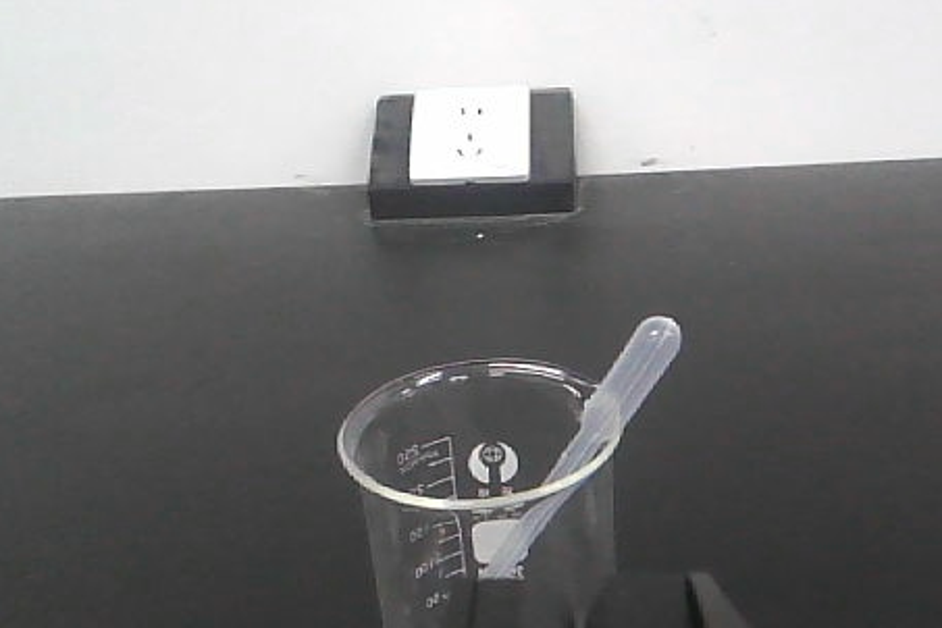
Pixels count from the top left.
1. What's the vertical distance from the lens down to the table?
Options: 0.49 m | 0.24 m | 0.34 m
0.24 m
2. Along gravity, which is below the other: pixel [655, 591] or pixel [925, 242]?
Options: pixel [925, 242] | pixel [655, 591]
pixel [925, 242]
